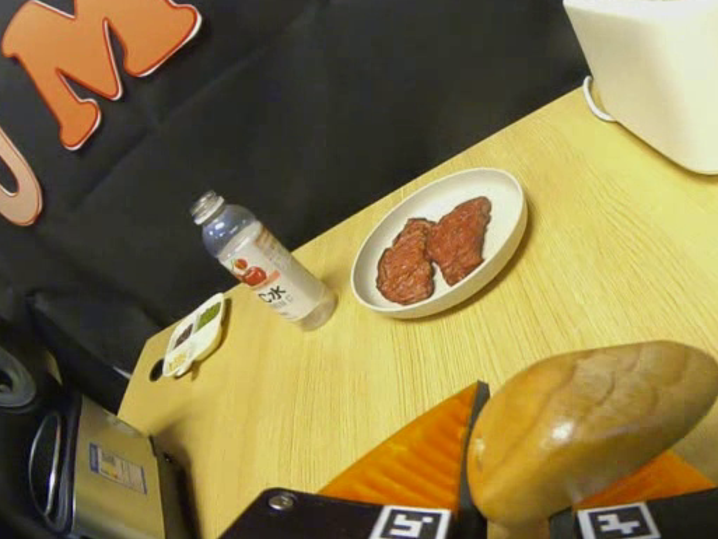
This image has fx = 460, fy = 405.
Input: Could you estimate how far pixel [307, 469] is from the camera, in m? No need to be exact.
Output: Somewhere near 0.36 m.
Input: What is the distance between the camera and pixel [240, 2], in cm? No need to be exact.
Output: 50 cm from the camera.
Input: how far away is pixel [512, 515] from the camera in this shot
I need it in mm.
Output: The depth is 81 mm.
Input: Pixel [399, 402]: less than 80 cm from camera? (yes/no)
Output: yes
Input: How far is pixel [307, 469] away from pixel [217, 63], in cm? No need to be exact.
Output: That's roughly 57 cm.
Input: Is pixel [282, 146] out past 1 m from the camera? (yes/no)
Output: no
